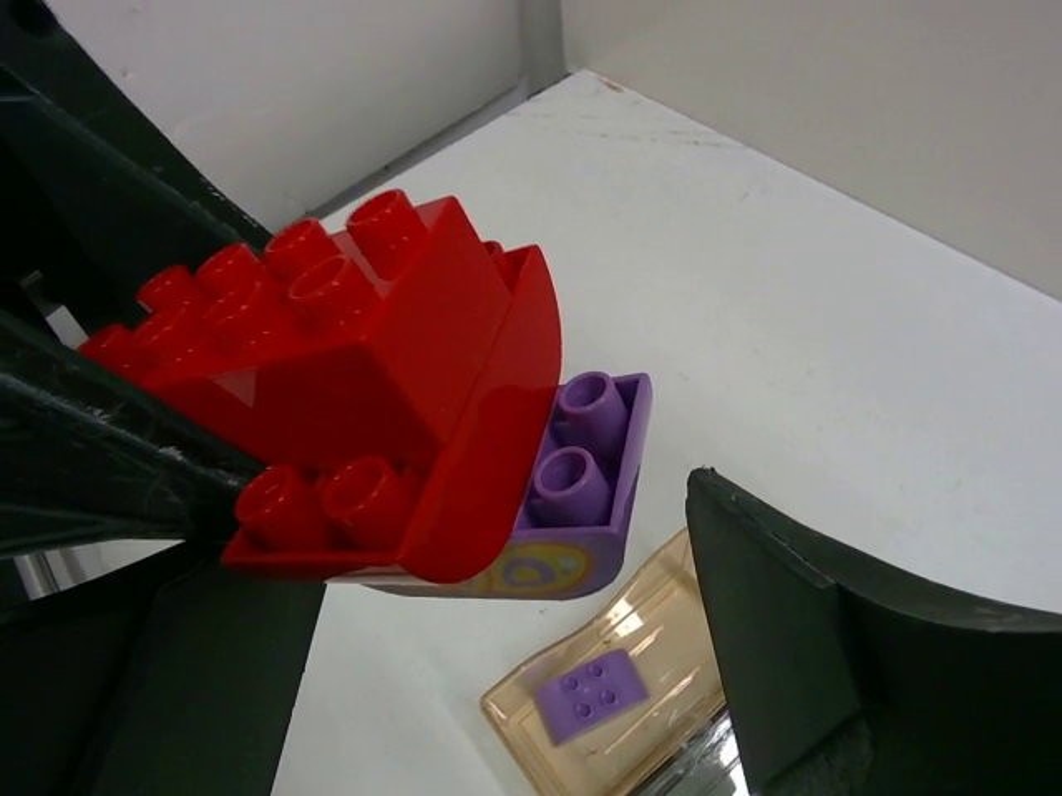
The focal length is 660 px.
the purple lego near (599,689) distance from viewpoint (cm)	38.0
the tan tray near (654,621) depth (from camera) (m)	0.417
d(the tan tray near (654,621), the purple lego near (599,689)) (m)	0.060
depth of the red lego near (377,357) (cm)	7.4
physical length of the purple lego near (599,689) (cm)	6.1
